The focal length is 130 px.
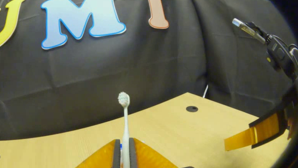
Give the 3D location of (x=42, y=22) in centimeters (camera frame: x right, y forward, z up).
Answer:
(-43.9, 31.2, 32.3)

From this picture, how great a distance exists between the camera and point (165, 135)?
15.17 inches

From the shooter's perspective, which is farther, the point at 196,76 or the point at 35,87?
the point at 196,76

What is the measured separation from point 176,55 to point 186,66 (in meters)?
0.117

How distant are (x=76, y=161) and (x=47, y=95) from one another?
1.110 ft

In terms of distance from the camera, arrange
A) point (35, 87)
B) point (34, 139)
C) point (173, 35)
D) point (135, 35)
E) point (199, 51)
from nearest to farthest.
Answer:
point (34, 139), point (35, 87), point (135, 35), point (173, 35), point (199, 51)

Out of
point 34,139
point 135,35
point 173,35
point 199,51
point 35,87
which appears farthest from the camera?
point 199,51

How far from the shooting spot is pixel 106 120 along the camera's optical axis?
54.1cm

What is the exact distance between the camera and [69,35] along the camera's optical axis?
15.61 inches

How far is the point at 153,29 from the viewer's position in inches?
23.46

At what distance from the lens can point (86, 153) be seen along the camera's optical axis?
27.7 centimetres

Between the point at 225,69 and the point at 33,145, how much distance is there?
3.494 feet

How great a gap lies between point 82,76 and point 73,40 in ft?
0.610

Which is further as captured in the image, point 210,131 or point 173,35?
point 173,35

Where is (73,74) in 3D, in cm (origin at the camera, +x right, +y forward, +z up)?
(-31.1, 43.2, 5.0)

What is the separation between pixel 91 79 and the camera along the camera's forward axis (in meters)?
0.478

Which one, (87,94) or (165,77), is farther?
(165,77)

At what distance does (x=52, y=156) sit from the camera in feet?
0.736

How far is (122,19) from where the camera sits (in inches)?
19.73

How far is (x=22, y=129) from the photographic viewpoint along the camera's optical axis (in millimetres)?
303

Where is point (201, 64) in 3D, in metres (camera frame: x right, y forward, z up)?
(0.381, 0.810, 0.150)

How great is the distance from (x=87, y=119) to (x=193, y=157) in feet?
1.565

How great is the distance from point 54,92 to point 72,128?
0.717 feet
